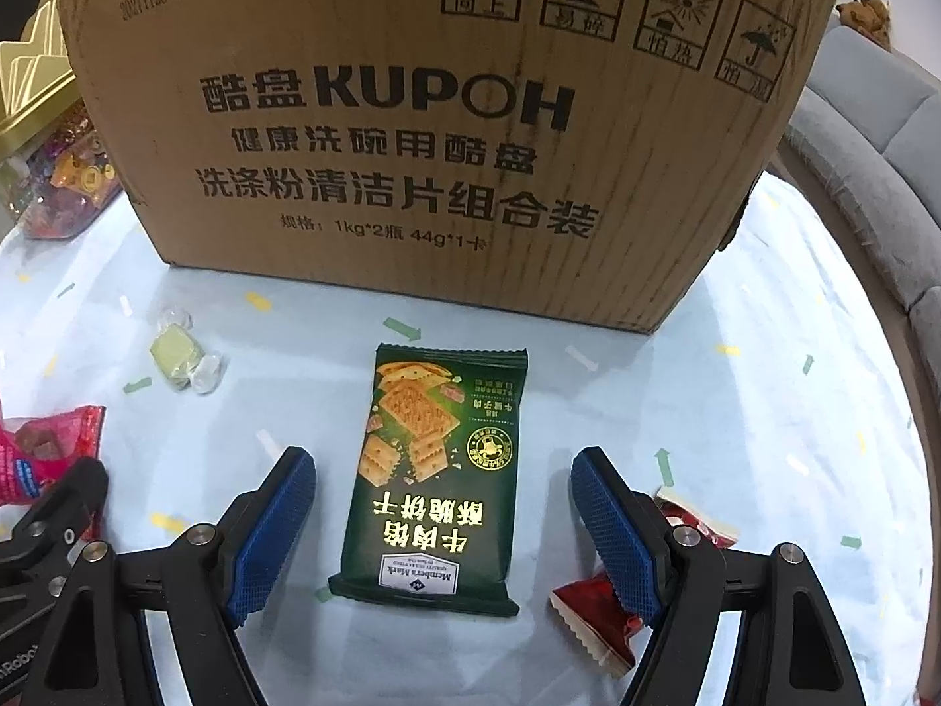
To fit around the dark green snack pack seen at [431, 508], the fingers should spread 4.6 cm.
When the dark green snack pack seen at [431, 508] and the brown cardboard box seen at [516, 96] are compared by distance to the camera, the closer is the brown cardboard box.
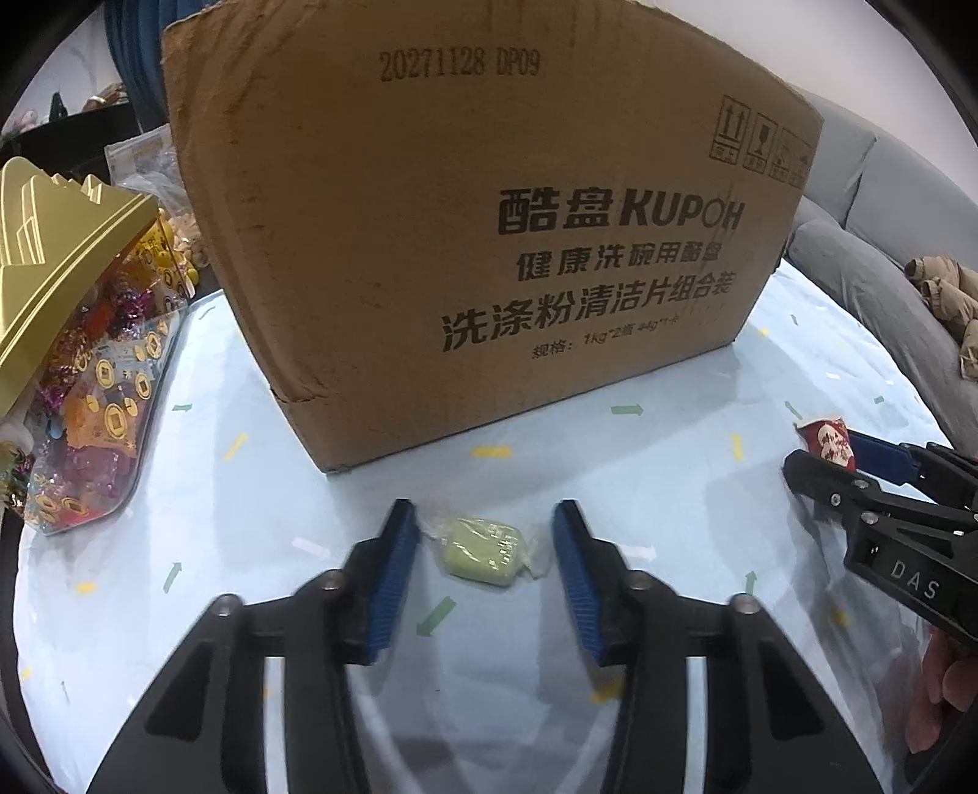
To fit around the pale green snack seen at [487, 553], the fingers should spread 2.5 cm.
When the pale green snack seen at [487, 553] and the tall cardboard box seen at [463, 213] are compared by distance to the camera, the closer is the tall cardboard box.
